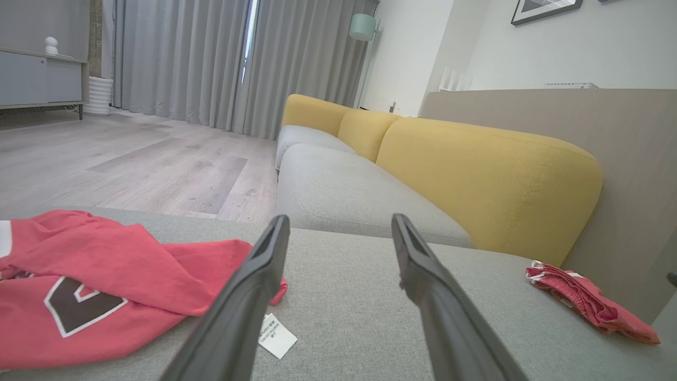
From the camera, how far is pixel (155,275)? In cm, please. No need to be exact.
21 centimeters.
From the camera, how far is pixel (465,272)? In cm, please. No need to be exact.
44 centimeters.
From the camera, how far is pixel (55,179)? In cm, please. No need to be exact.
112 centimeters.
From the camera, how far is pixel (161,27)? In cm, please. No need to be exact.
284 centimeters.
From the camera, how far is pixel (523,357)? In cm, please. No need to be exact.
28 centimeters.
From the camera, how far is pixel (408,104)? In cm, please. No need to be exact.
209 centimeters.
